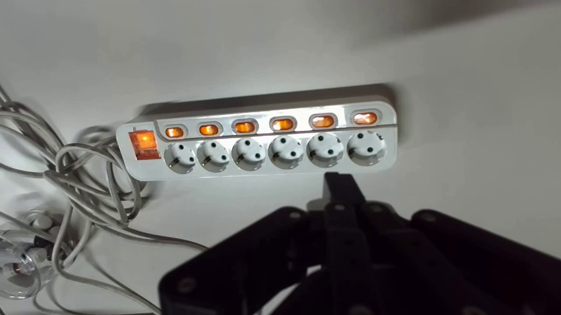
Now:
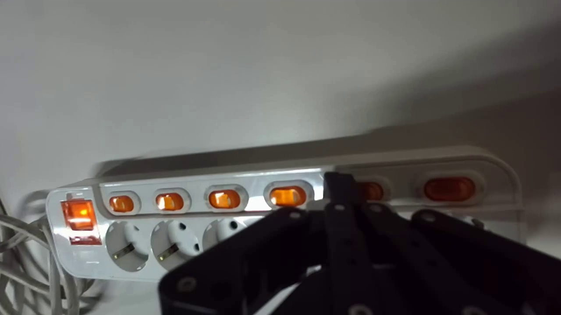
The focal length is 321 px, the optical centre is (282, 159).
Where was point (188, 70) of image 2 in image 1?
[212, 43]
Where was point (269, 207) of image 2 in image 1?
[272, 131]
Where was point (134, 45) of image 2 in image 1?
[171, 23]
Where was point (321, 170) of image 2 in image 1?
[302, 108]
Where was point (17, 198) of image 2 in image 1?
[74, 132]
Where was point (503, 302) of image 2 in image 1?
on the gripper
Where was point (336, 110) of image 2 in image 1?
[308, 71]
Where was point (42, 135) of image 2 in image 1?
[94, 85]
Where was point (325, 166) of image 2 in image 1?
[305, 106]
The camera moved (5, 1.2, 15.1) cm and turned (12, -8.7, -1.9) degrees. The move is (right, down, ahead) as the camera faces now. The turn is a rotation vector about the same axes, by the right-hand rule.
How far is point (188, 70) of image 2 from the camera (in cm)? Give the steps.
Match in image 1: (212, 43)
Lens distortion: small
Corrected for the turn = (212, 43) rotated by (-12, 8.7, 1.9) degrees = (267, 115)
Disparity in x = 267 - 188 = 79 px
Pixels from centre = 267 - 282 = -15 px
Depth = (focal length × move right - pixels from centre × move ahead) / disparity = (321 × 5 - (-15) × 15.1) / 79 = (1605 - (-226.5)) / 79 = 1831.5 / 79 = 23.2 cm
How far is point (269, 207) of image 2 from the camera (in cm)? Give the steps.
Match in image 1: (272, 131)
Lens distortion: small
Corrected for the turn = (272, 131) rotated by (-12, 8.7, 1.9) degrees = (321, 199)
Disparity in x = 321 - 269 = 52 px
Pixels from centre = 321 - 282 = 39 px
Depth = (focal length × move right - pixels from centre × move ahead) / disparity = (321 × 5 - 39 × 15.1) / 52 = (1605 - 588.9) / 52 = 1016.1 / 52 = 19.5 cm
